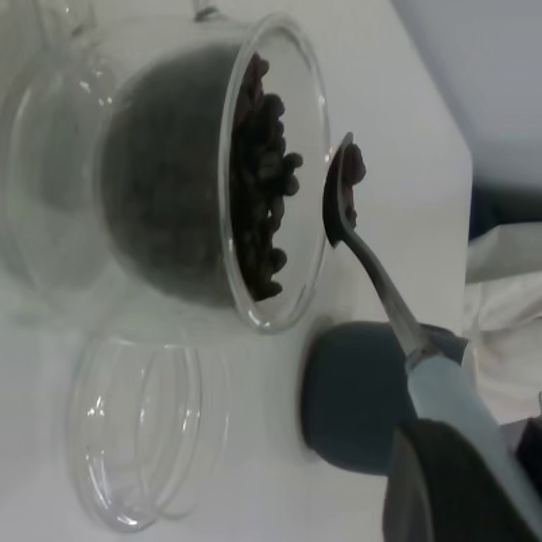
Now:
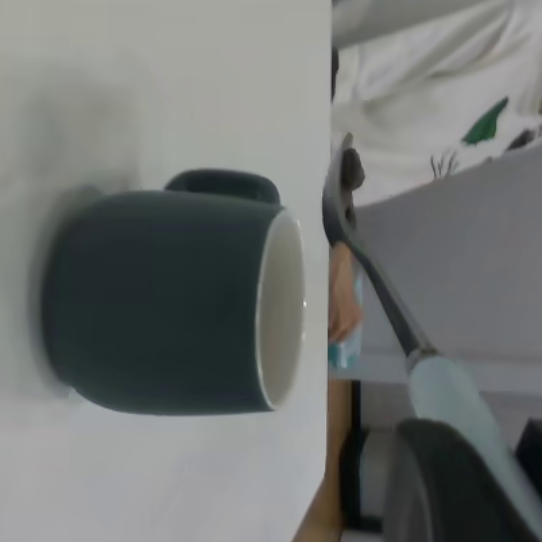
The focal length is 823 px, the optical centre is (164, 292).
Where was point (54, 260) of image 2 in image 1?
[308, 358]
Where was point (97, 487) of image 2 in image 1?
[305, 538]
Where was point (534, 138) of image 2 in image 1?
out of view
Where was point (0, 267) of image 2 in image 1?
[284, 351]
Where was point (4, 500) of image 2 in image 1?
[265, 507]
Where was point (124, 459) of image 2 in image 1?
[320, 528]
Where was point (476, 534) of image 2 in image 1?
on the gripper
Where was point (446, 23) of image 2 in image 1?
out of view
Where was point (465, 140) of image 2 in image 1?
out of view
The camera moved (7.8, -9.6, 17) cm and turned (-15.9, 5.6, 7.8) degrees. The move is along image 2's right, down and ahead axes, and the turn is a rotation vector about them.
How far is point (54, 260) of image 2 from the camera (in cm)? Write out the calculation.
In image 1: (308, 358)
Lens distortion: small
Corrected for the turn = (308, 358) rotated by (15.9, -5.6, -7.8) degrees = (220, 113)
Shift in x = 220 - 54 = 166 px
Pixels from centre = 220 - 164 = 56 px
Depth = (focal length * move right - pixels from centre * move ahead) / shift = (823 * 7.8 - 56 * 17) / 166 = (6419.4 - 952) / 166 = 5467.4 / 166 = 32.9 cm
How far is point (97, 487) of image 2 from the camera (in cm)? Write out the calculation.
In image 1: (305, 538)
Lens distortion: small
Corrected for the turn = (305, 538) rotated by (15.9, -5.6, -7.8) degrees = (234, 287)
Shift in y = 287 - 487 = -200 px
Pixels from centre = 287 - 292 = -5 px
Depth = (focal length * move down - pixels from centre * move ahead) / shift = (823 * (-9.6) - (-5) * 17) / (-200) = (-7900.8 - (-85)) / (-200) = -7815.8 / (-200) = 39.1 cm
